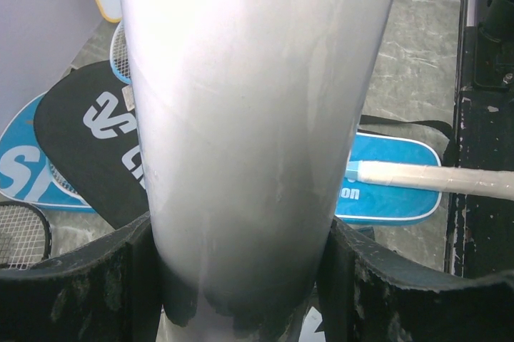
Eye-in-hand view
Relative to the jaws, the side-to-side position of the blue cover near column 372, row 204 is 133 millimetres right.
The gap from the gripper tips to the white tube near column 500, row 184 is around 280 millimetres.
